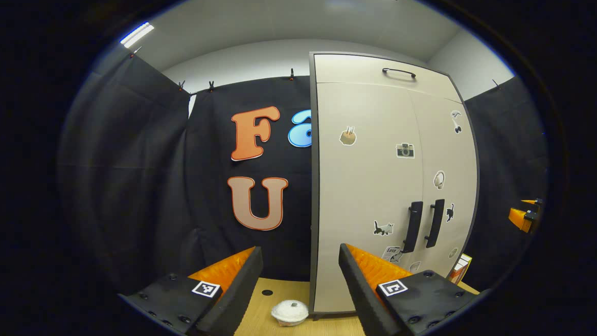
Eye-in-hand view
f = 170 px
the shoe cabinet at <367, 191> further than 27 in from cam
nope
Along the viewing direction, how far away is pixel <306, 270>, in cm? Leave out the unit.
69.9
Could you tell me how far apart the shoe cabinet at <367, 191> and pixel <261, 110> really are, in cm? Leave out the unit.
72.8
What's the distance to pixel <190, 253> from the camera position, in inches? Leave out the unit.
21.7
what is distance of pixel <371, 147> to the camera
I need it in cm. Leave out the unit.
37.2
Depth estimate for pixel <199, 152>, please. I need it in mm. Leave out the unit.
733
